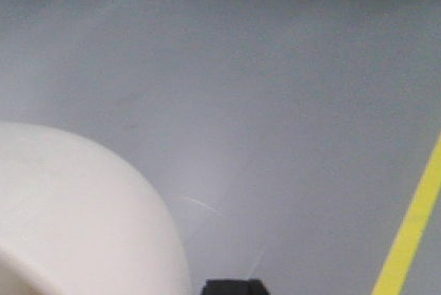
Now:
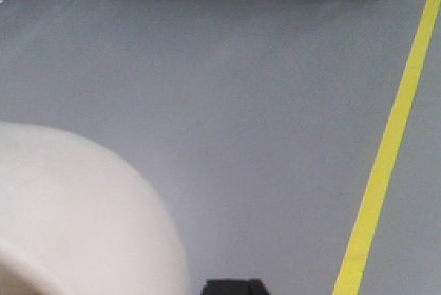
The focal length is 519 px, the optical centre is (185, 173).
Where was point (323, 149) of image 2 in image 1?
[390, 124]
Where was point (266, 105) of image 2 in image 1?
[335, 80]
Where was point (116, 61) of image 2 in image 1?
[190, 34]
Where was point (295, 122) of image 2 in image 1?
[364, 97]
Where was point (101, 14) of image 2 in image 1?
out of view
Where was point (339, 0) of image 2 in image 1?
out of view
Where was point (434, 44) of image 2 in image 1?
out of view
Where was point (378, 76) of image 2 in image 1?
out of view
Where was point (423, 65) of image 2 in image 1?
out of view
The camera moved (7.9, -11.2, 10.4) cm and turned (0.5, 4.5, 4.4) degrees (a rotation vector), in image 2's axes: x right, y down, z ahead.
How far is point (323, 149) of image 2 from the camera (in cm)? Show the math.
Match in image 1: (390, 124)
Lens distortion: small
Without the rotation = (390, 124) rotated by (-0.5, -4.5, -4.4) degrees = (340, 116)
Disparity in y = 116 − 149 = -33 px
Pixels from centre = 116 − 173 = -57 px
Depth = (focal length × move down − pixels from centre × move ahead) / disparity = (519 × (-11.2) − (-57) × 10.4) / (-33) = (-5812.8 − (-592.8)) / (-33) = -5220 / (-33) = 158.2 cm
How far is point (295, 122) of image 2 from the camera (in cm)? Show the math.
Match in image 1: (364, 97)
Lens distortion: small
Without the rotation = (364, 97) rotated by (-0.5, -4.5, -4.4) degrees = (313, 92)
Disparity in y = 92 − 122 = -30 px
Pixels from centre = 92 − 173 = -81 px
Depth = (focal length × move down − pixels from centre × move ahead) / disparity = (519 × (-11.2) − (-81) × 10.4) / (-30) = (-5812.8 − (-842.4)) / (-30) = -4970.4 / (-30) = 165.7 cm
